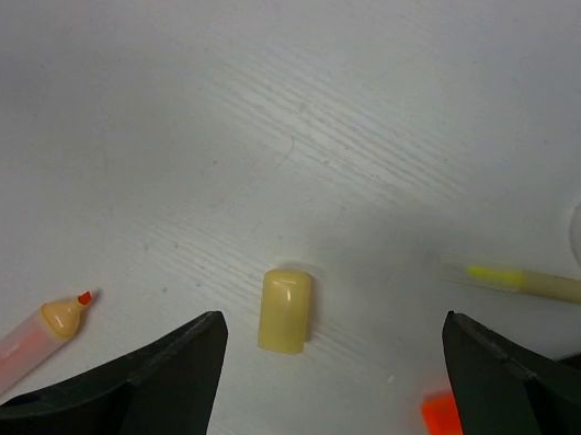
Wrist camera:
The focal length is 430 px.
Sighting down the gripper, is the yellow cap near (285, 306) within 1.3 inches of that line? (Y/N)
N.
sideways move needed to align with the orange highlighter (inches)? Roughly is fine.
Left by 6 inches.
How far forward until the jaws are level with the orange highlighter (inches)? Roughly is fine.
~2 inches.
